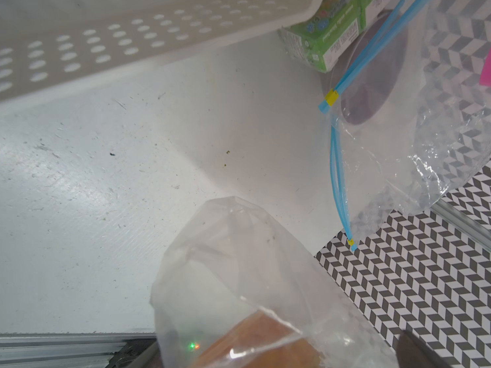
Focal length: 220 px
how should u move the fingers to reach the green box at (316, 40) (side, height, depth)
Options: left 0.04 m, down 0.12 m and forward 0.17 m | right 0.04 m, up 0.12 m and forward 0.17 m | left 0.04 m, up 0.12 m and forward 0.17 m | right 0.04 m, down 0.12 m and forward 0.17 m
right 0.04 m, up 0.12 m and forward 0.17 m
